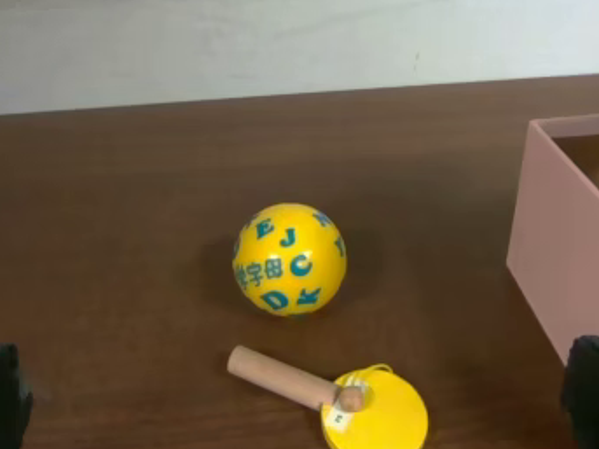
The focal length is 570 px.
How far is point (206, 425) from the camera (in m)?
0.276
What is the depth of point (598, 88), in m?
0.597
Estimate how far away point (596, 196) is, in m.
0.253
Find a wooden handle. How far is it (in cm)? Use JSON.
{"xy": [254, 367], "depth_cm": 28.7}
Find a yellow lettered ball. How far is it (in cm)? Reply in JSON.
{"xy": [289, 252], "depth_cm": 32.0}
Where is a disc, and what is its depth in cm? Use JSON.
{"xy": [378, 435], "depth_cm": 25.6}
